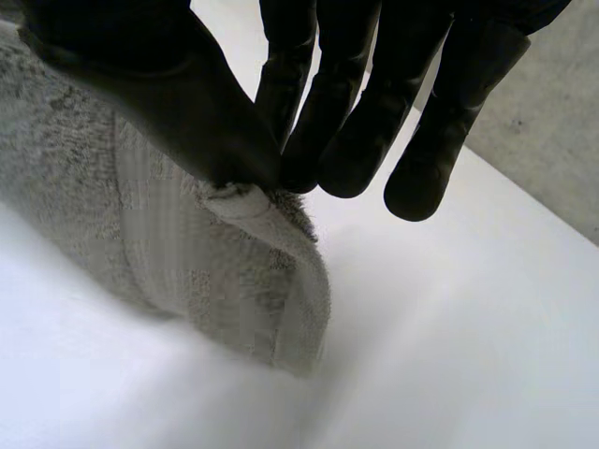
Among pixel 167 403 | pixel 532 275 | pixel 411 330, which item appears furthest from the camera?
pixel 532 275

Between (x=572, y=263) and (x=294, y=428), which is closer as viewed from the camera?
(x=294, y=428)

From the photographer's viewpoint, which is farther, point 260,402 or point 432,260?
point 432,260

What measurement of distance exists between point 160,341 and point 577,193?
0.611 meters

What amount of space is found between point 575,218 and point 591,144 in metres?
0.114

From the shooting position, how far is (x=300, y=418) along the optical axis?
227 millimetres

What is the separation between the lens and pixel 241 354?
0.241m

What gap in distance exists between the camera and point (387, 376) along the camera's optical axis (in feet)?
0.873

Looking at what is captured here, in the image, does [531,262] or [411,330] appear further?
[531,262]

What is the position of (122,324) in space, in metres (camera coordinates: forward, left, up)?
(0.231, 0.109, -0.065)

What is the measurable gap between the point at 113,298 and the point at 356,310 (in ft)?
0.585

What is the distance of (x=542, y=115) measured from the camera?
548 mm

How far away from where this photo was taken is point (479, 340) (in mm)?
320

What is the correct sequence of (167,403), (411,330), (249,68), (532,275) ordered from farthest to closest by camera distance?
(249,68), (532,275), (411,330), (167,403)

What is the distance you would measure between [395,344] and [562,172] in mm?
454

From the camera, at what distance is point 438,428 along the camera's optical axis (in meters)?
0.253

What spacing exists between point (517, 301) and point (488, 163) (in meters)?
0.299

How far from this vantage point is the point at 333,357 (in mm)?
261

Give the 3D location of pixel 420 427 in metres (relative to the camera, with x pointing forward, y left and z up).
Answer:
(0.250, -0.085, -0.141)

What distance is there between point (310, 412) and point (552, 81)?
56.6 cm

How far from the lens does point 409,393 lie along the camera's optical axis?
264 mm

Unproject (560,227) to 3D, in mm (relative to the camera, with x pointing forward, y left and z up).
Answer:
(541, -391, -9)

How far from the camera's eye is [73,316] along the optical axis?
225mm
